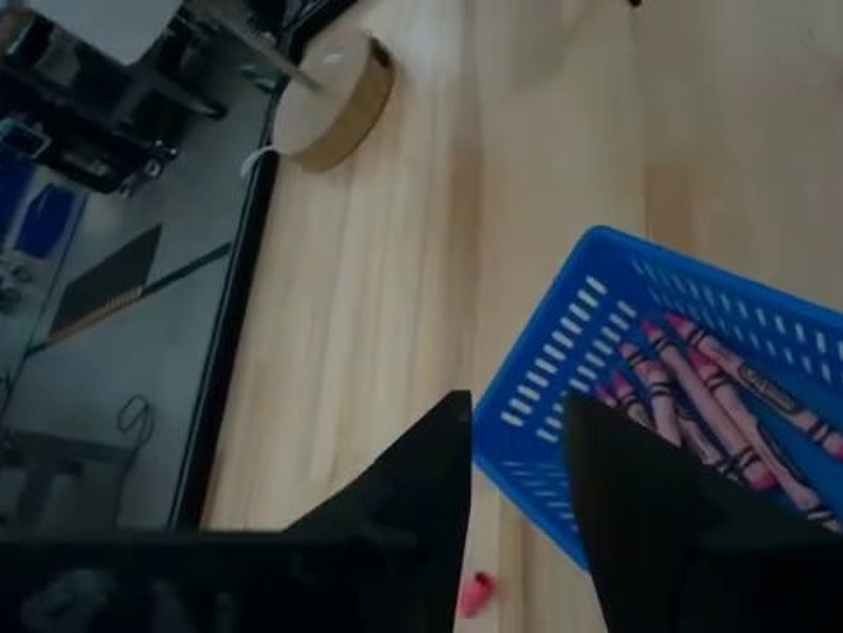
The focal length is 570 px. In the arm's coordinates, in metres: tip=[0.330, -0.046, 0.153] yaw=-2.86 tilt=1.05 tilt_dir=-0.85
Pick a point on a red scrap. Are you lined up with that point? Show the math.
Red scrap: pixel (475, 595)
Spot straight below the gripper: (746, 545)
Error right in the image: about -0.125 m
Error up in the image: about -0.010 m
Image right, in the arm's axes = (cos(yaw), sin(yaw)) = (cos(-2.86), sin(-2.86)) = (-0.961, -0.278)
Image up, in the arm's axes = (-sin(yaw), cos(yaw)) = (0.278, -0.961)
Move = error right * image right + error up * image up = -0.125 * (-0.961, -0.278) + (-0.010) * (0.278, -0.961) = (0.117, 0.044) m
Goal = tip + move = (0.330, -0.046) + (0.117, 0.044) = (0.447, -0.002) m
Length of the move = sqrt(0.117^2 + 0.044^2) = 0.125 m
Lined up (within 0.02 m)? 0.125 >= 0.02, so no
